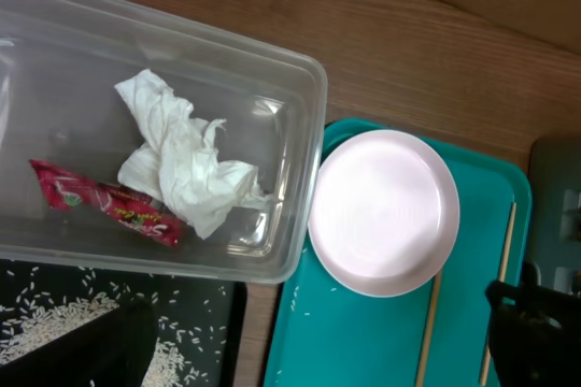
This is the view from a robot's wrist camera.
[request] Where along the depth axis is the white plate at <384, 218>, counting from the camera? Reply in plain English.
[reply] Approximately 16.1 inches.
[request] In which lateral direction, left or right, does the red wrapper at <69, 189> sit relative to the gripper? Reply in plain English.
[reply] Left.
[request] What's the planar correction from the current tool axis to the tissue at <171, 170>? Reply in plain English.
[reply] To center the tissue at <171, 170> on the tool axis, the gripper moves 5.2 inches left and 1.6 inches down.
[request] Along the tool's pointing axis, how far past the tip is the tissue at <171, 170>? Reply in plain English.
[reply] Estimated 8.2 inches.
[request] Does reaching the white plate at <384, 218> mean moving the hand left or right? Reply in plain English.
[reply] right
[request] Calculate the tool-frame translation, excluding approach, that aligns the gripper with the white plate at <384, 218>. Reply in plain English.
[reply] Move the gripper 2.7 inches right and 5.2 inches down.
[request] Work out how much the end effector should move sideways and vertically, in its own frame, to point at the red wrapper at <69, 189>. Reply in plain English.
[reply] To center the red wrapper at <69, 189> on the tool axis, the gripper moves 8.8 inches left and 2.2 inches down.
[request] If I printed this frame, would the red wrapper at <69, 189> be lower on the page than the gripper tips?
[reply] No.
